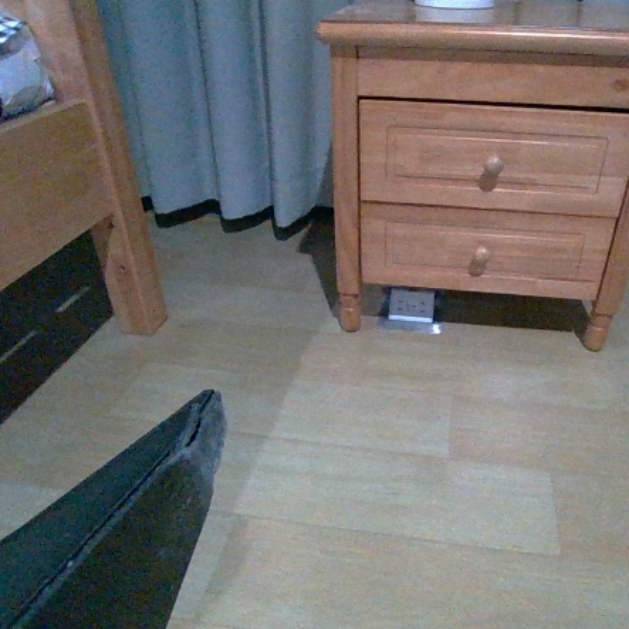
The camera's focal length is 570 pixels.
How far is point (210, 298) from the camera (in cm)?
107.5
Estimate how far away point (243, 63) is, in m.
1.052
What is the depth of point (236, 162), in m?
1.153
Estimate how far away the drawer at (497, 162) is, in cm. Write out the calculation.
Actual size ≈ 13.8 cm
Opposite edges: (495, 207), (501, 107)
Size in the image = √((501 - 495)² + (207 - 107)²) = 100 px
Distance from the camera = focal length · actual size / size in the image = 570 · 13.8 / 100 = 78.7 cm
